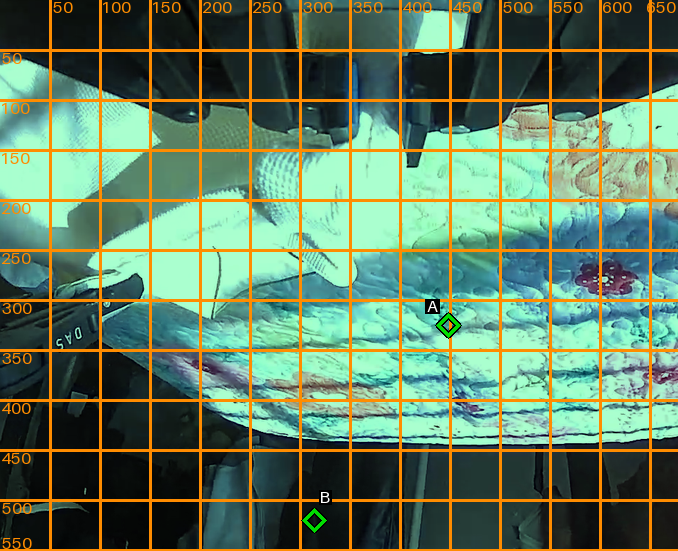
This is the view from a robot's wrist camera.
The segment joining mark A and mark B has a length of 827 mm.
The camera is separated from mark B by 1104 mm.
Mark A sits 469 mm from the camera.
